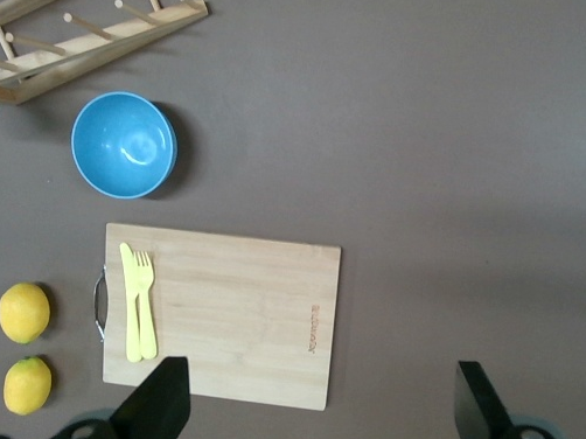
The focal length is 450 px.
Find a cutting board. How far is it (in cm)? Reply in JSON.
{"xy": [243, 304], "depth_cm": 63.5}
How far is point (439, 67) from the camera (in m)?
0.594
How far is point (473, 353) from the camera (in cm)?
64.0
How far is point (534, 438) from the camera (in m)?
0.104
